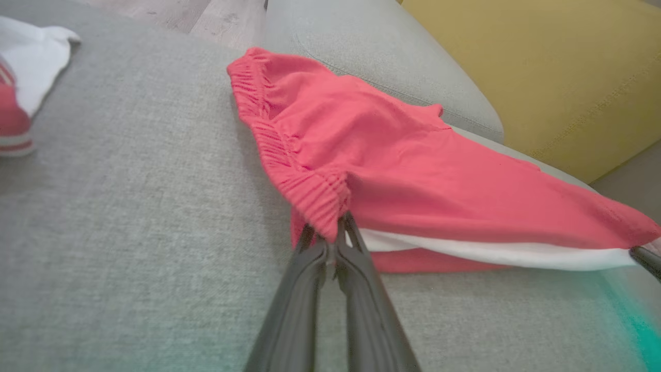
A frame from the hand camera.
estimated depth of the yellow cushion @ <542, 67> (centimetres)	59
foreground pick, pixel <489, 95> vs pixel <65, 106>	pixel <65, 106>
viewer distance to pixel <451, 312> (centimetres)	13
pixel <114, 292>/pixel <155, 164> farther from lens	pixel <155, 164>
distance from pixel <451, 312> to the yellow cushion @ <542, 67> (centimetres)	75
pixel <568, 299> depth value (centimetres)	18
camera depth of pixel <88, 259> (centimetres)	9
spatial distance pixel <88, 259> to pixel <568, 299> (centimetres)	29
